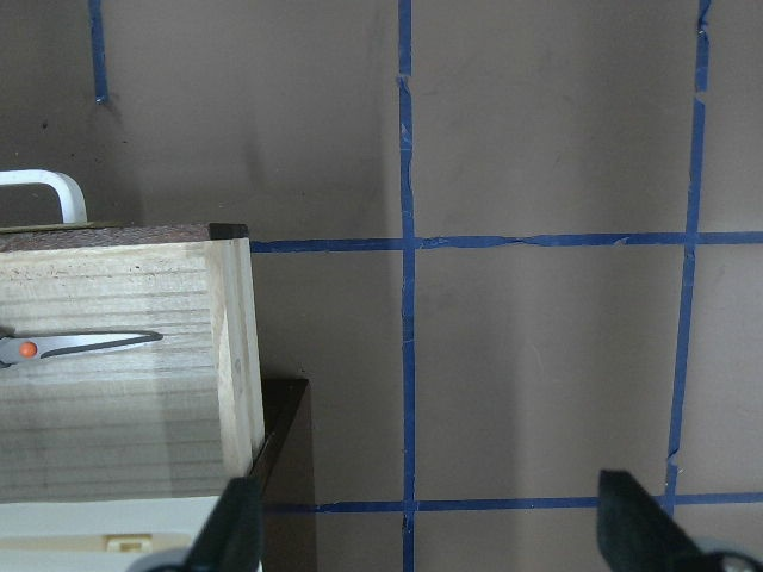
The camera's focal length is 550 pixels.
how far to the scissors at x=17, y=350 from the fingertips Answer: roughly 0.312 m
